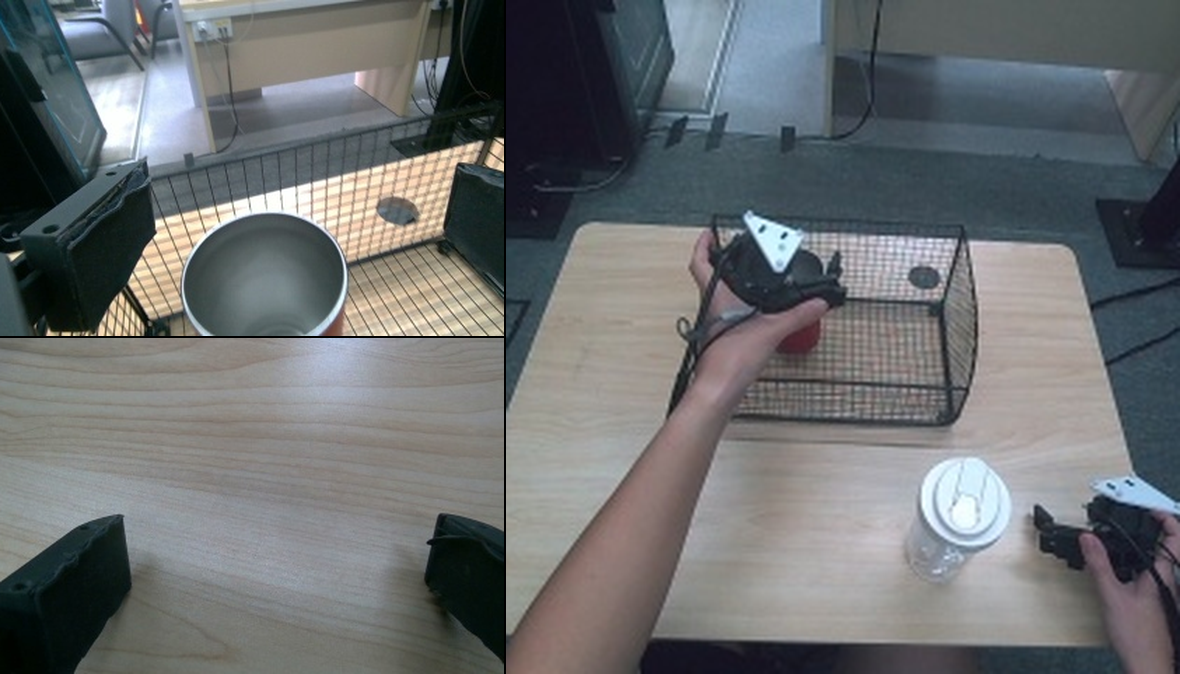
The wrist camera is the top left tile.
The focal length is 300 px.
Let's figure out how wide the small dark disc at (396, 211) is. I need it in cm. Just the number. Answer: 4.9
